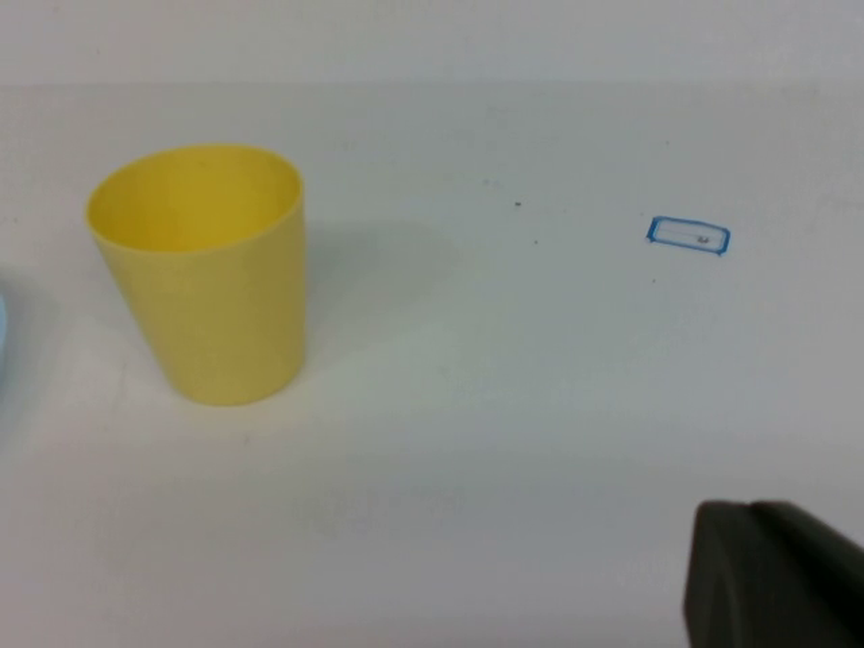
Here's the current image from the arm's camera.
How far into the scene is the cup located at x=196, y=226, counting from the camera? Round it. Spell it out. Thirty-four centimetres.
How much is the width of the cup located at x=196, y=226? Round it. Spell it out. Seven centimetres.
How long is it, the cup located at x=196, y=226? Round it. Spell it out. Ten centimetres.
